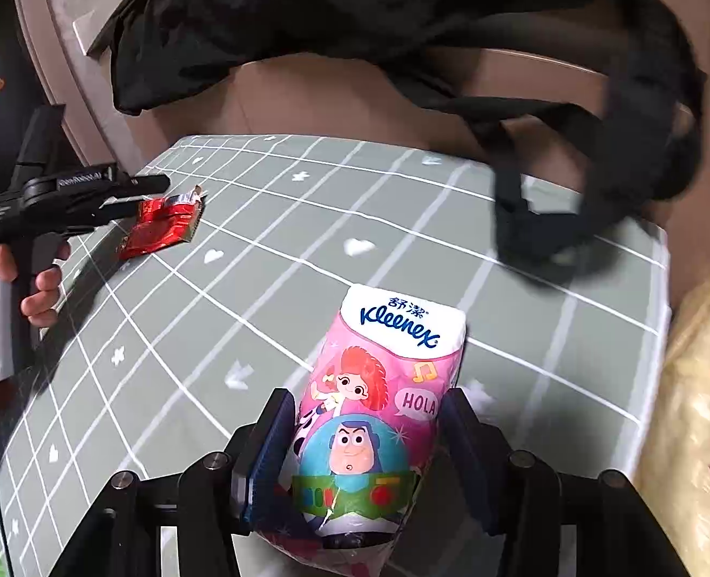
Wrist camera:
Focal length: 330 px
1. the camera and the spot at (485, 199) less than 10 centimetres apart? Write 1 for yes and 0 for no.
0
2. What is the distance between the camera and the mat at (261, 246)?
21.4 centimetres
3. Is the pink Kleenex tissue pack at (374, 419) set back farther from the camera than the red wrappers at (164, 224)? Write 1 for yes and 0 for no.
0
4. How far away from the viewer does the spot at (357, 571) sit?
7.2 centimetres
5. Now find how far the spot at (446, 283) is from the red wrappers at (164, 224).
24.0 centimetres
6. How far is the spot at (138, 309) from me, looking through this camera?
20.3 centimetres
